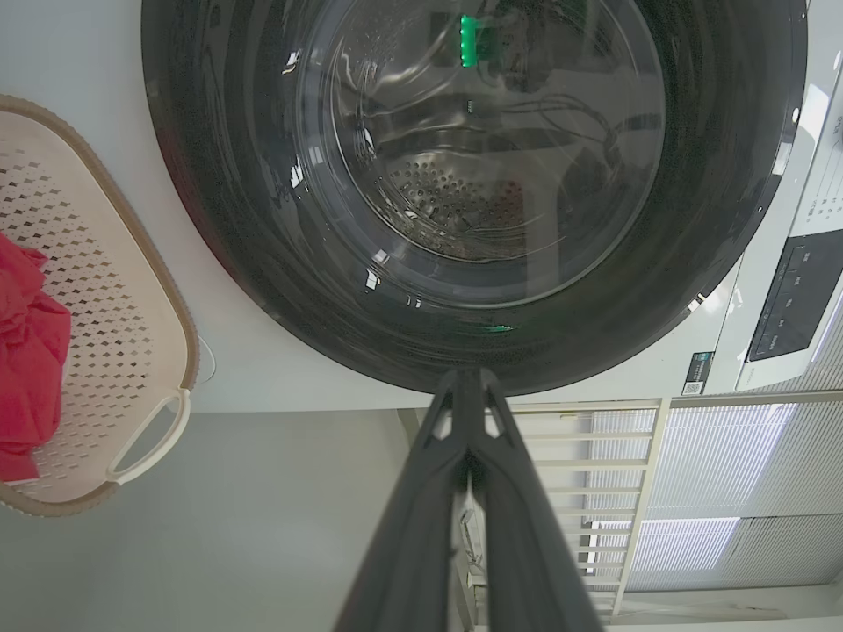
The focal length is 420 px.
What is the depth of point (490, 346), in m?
0.431
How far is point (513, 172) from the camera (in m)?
0.400
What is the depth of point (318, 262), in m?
0.390
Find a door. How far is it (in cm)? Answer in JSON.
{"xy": [737, 175], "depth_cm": 32.6}
